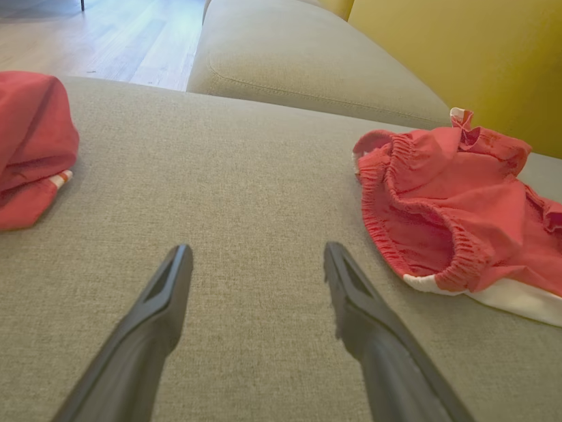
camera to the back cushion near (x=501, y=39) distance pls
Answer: 66 cm
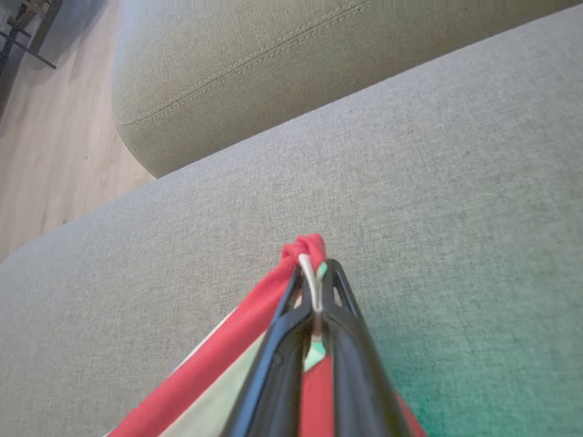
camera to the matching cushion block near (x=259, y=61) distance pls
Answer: 33 cm
